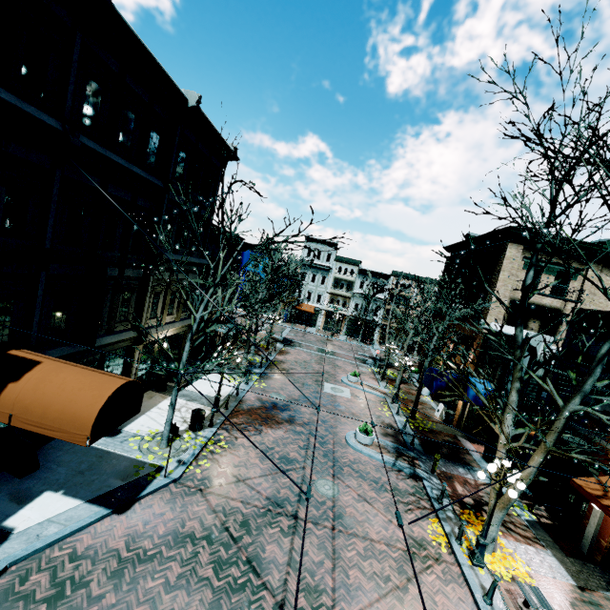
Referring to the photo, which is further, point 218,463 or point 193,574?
point 218,463

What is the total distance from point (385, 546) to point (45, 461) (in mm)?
11601

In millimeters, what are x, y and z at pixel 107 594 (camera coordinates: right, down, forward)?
(-4514, 6602, 6961)

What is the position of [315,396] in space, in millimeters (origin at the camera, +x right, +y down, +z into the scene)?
(769, 6451, 21391)

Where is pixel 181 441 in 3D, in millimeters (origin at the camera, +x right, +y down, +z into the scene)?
(-5163, 5721, 12758)

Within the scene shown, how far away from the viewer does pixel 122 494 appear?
9.55 m

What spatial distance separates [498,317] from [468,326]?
447 inches

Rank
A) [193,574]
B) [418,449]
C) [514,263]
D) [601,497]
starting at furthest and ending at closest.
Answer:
1. [514,263]
2. [418,449]
3. [601,497]
4. [193,574]

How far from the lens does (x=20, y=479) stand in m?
9.21

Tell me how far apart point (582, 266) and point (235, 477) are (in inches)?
941

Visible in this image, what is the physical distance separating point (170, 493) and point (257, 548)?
3471mm

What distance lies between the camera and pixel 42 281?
9.15 metres

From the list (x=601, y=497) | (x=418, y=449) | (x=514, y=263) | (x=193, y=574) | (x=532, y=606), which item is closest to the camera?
(x=193, y=574)

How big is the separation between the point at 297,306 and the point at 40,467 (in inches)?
1543

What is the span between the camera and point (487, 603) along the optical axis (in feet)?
28.5

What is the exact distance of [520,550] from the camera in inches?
438

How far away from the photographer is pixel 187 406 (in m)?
15.8

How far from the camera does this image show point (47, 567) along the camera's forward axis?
7215 mm

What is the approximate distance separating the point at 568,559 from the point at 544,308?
13.9 m

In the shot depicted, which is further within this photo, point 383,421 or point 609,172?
point 383,421

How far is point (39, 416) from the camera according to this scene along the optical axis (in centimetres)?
708

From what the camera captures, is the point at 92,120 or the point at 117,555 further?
the point at 92,120

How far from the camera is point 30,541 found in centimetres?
755
